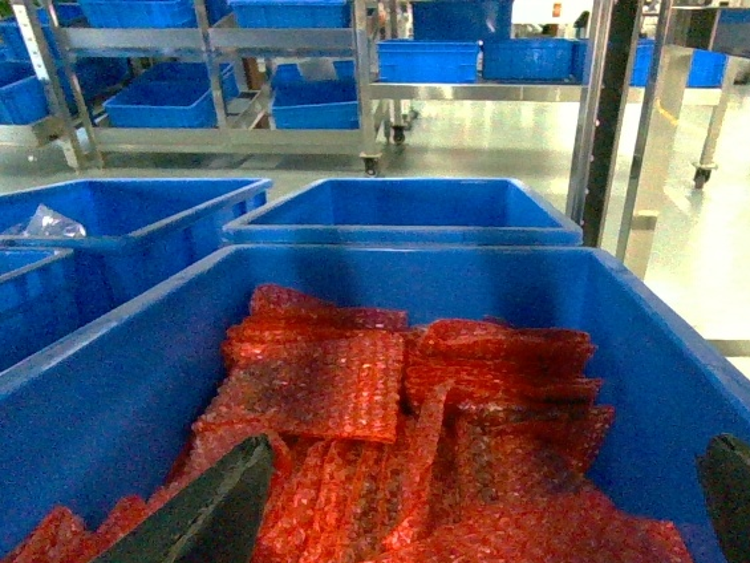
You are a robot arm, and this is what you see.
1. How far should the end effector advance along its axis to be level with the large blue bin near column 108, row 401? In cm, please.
Approximately 15.6 cm.
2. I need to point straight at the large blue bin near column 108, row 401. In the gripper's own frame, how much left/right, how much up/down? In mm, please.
It's 194 mm to the left and 113 mm down in the gripper's frame.
